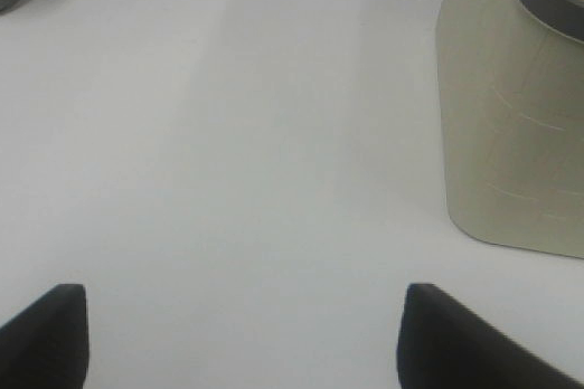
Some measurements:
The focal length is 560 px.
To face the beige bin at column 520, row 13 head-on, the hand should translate 124 millimeters right and 51 millimeters up.
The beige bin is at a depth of 247 millimeters.
